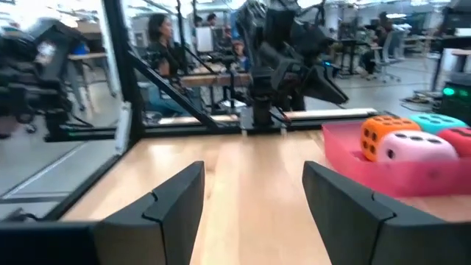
fingertip plane to the pink die near (x=406, y=146) ... 23.8 cm
the pink die near (x=406, y=146) L-R distance from jaws ... Right by 25.3 cm
